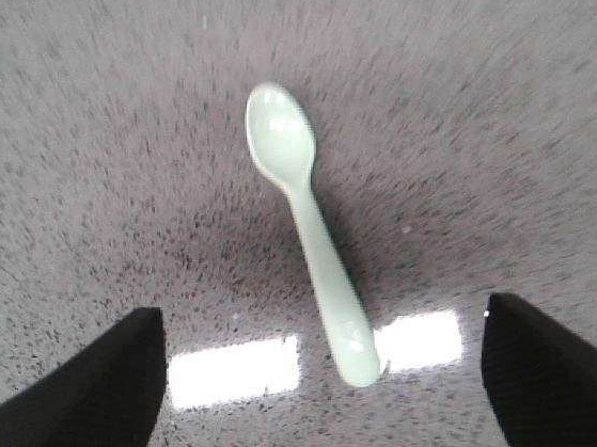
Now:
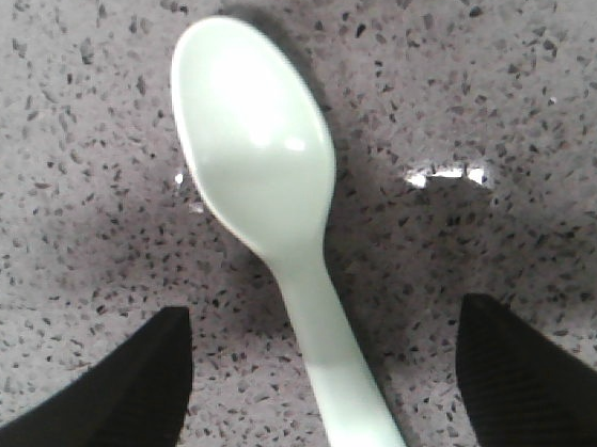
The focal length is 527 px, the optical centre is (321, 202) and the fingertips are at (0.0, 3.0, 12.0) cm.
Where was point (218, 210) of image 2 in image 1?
[261, 164]
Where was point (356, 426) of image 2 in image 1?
[330, 281]
